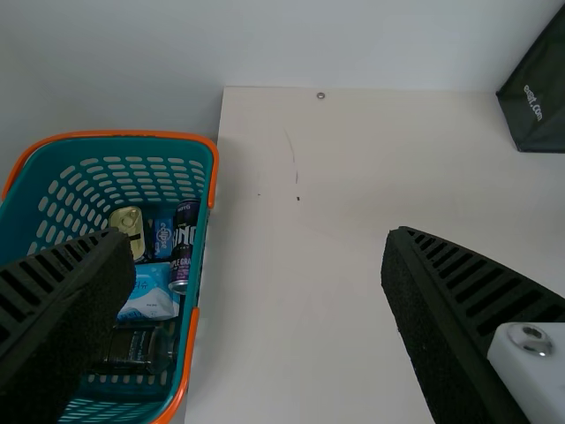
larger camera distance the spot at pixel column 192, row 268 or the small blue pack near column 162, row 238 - The small blue pack near column 162, row 238.
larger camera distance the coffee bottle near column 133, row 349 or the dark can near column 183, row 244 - The dark can.
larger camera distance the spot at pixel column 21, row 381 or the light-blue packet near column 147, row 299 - The light-blue packet near column 147, row 299.
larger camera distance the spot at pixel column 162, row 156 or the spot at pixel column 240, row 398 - The spot at pixel column 162, row 156.
